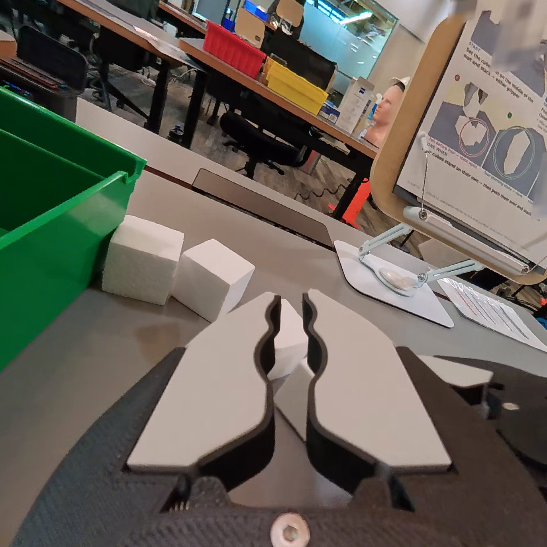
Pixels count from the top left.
Could you estimate how far the point at (131, 34) is from the camera? Tell me briefly. Roughly 145.5 cm.
What's the additional depth of the point at (242, 294) compared with the point at (73, 233)? Tell me briefly. By about 15.9 cm.
how far apart the printed sheet at (534, 99) and the point at (73, 233)
Tell me briefly. 53.5 cm or so.
Camera distance of the printed sheet at (534, 99)? Tell me briefly. Maybe 42.0 cm.
Let me know the depth of the point at (444, 387). Tell me briefly. Approximately 7.5 cm.
From where this photo was taken, how far away is the point at (98, 481)? Answer in a sentence. The depth is 5.8 cm.
